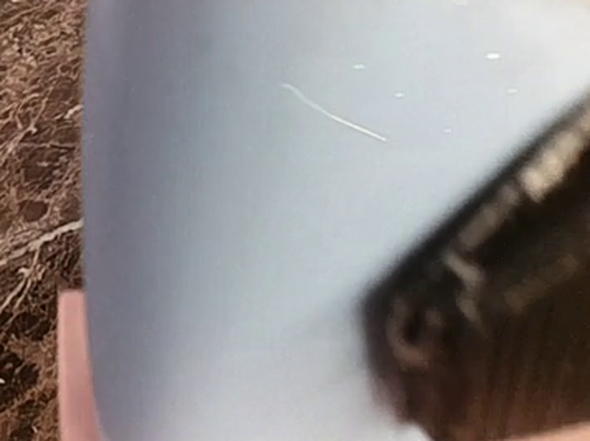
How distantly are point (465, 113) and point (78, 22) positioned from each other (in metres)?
0.431

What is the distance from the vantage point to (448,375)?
0.103ft

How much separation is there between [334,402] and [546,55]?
0.025m

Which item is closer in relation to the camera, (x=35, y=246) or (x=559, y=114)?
(x=559, y=114)

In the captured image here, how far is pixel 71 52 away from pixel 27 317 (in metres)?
0.204

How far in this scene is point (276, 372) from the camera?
3.4 cm

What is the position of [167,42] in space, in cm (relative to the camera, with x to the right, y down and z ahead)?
(-0.6, -0.8, 2.5)

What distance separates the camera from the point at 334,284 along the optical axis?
0.103 feet

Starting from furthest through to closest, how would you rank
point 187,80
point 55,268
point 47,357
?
point 55,268
point 47,357
point 187,80

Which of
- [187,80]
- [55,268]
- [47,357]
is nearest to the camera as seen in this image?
[187,80]

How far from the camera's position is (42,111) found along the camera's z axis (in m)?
0.339

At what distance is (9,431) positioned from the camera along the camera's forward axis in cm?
23.4

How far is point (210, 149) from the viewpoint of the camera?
2.7cm

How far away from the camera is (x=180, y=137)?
26 millimetres

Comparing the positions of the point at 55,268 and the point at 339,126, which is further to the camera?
the point at 55,268

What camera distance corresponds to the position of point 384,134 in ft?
0.091

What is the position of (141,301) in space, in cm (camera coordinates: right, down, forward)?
(-0.8, 0.4, 3.0)

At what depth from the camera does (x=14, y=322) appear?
26.4 centimetres

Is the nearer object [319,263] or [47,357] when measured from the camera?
[319,263]

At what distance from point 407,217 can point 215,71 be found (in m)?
0.013

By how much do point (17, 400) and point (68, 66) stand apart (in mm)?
232

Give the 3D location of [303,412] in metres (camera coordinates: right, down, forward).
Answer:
(0.001, 0.013, 0.036)
